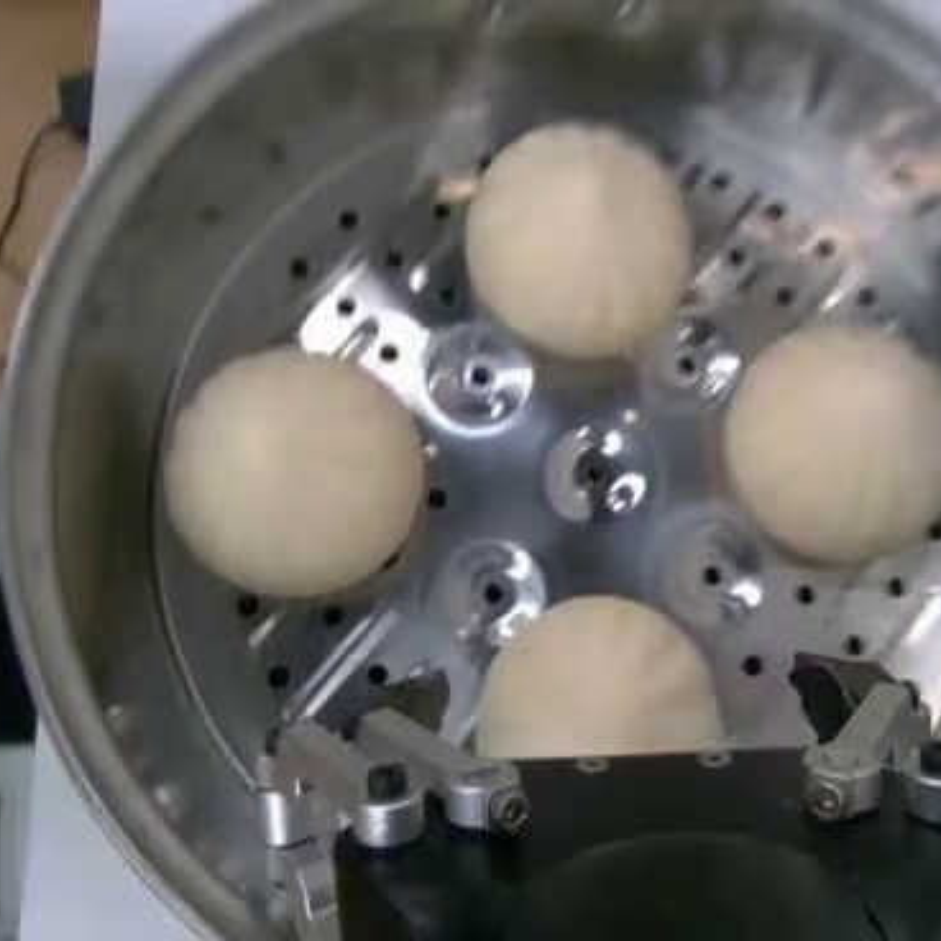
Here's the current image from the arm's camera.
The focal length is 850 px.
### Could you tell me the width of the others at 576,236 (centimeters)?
7.2

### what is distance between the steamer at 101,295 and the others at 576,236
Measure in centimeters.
13.5

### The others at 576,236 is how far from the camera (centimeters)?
25.5

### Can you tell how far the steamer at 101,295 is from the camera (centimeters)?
22.9

